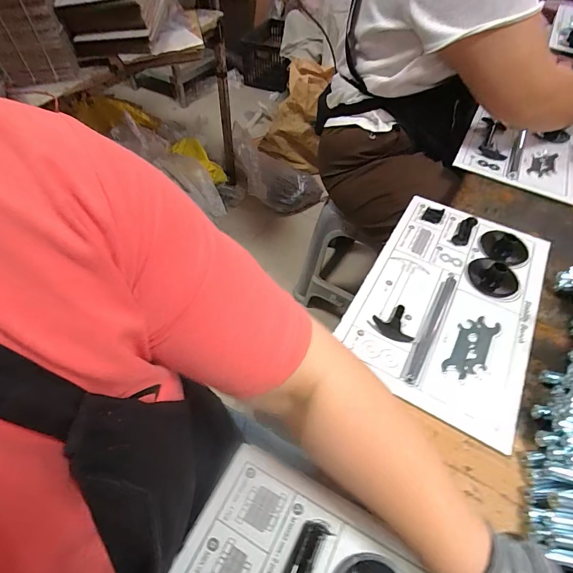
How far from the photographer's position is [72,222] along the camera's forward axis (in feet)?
0.492

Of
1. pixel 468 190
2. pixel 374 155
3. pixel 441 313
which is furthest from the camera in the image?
pixel 374 155

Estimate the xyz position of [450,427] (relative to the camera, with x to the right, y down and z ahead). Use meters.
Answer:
(0.182, 0.156, 0.389)

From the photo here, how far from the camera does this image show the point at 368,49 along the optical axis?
2.374ft

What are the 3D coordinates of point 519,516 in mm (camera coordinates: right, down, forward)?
(229, 226, 344)

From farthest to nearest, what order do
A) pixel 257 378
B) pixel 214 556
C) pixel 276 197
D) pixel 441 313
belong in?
1. pixel 276 197
2. pixel 441 313
3. pixel 214 556
4. pixel 257 378

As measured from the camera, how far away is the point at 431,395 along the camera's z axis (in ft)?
1.335

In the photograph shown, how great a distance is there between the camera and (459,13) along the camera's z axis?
60.9 cm

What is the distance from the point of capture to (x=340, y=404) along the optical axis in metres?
0.253

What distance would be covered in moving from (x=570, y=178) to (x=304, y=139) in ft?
4.225

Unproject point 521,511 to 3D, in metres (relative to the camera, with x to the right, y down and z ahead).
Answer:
(0.232, 0.222, 0.345)

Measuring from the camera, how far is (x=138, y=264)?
17.3cm

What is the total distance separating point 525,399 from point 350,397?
11.65 inches

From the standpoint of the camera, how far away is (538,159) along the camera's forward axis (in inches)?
28.78

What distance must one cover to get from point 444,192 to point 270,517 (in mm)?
676

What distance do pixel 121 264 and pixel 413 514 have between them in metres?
0.258

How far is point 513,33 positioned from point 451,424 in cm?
63.1

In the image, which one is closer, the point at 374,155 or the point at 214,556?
the point at 214,556

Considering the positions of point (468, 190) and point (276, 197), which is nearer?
point (468, 190)

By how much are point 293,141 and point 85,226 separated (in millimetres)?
1850

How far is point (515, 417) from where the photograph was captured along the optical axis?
0.398 m

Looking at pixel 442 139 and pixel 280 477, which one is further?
pixel 442 139

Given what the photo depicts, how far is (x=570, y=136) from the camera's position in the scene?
0.801 meters
